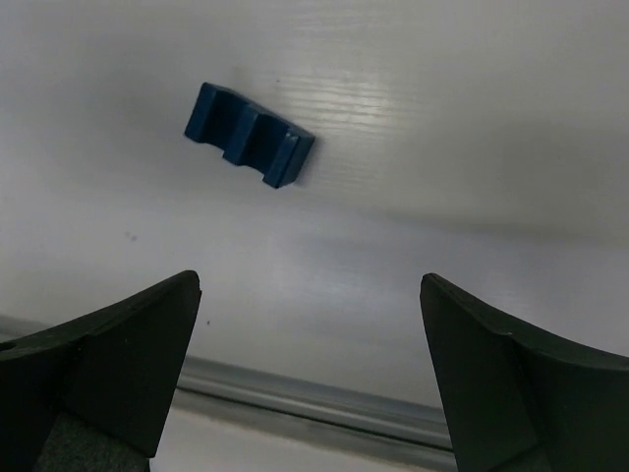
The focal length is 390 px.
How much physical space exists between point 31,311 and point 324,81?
0.936 ft

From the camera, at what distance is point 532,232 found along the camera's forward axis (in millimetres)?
201

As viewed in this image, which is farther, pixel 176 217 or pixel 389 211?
pixel 176 217

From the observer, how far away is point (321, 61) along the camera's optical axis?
0.205 m

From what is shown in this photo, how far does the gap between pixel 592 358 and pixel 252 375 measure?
230 millimetres

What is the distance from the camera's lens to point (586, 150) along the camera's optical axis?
187mm

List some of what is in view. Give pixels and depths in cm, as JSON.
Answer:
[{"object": "tabletop", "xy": [472, 118], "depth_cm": 19.5}]

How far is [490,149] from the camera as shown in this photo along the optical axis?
7.74 inches

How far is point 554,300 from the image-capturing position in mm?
207

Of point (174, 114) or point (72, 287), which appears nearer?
point (174, 114)

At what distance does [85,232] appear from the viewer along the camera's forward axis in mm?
269

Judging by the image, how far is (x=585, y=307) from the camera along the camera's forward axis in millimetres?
204

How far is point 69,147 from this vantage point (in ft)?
0.836

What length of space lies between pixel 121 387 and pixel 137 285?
0.192m

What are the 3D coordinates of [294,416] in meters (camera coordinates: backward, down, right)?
(-0.265, 0.126, -0.020)

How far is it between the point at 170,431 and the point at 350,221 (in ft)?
0.680

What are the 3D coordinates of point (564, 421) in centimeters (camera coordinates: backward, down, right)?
(-6.1, 3.0, 3.9)

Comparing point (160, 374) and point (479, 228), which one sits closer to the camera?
point (160, 374)
